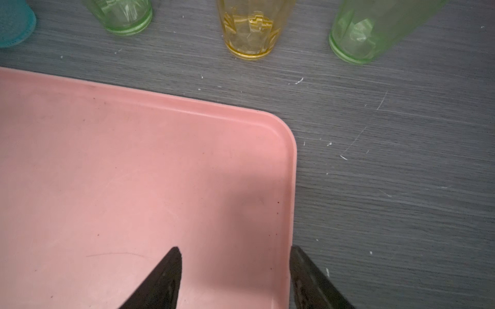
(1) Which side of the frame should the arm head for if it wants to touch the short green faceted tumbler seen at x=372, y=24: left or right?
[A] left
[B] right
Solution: B
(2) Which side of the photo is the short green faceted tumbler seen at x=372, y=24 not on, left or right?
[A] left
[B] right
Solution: A
